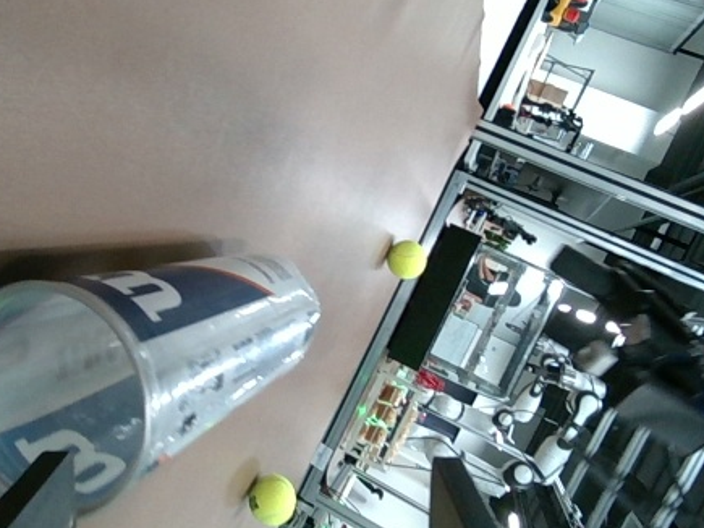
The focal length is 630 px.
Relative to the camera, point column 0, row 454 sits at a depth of 19 cm.
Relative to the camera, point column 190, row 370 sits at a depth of 21 cm.
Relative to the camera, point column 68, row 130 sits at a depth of 20 cm.
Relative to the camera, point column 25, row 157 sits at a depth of 18 cm.
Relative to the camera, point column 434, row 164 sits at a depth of 116 cm.
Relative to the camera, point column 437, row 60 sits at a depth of 75 cm.
